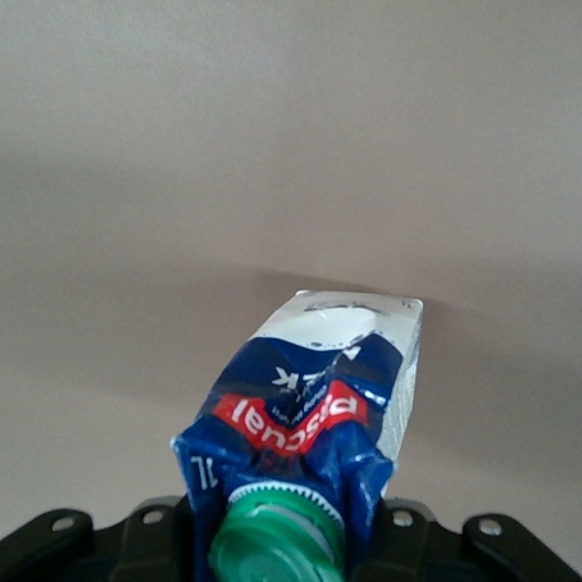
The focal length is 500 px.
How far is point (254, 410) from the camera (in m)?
0.133
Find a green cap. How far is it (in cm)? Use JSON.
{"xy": [276, 553], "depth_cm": 10.5}
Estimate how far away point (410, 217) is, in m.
0.301
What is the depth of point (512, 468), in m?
0.344
